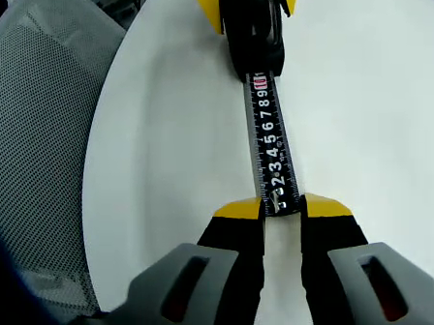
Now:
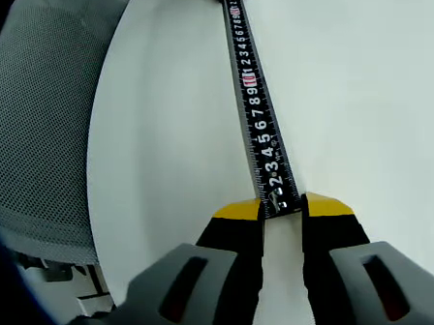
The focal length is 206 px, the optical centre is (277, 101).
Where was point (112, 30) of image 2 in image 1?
[104, 73]
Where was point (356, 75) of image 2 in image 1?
[410, 228]
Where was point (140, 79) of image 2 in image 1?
[134, 189]
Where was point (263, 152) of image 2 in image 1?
moved
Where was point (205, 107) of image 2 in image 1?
hidden
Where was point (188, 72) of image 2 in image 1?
[197, 204]
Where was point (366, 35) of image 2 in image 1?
[430, 160]
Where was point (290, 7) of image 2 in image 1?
[341, 105]
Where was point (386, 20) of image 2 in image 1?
out of view
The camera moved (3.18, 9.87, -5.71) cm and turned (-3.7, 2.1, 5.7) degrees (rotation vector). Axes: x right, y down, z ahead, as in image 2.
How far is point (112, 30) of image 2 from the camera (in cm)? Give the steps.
Match in image 1: (104, 73)
Lens distortion: too large to triangulate
Depth by eye ≈ 26.4 cm
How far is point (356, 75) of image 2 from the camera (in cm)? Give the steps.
Match in image 1: (410, 228)
Lens distortion: too large to triangulate
Depth by eye ≈ 17.2 cm
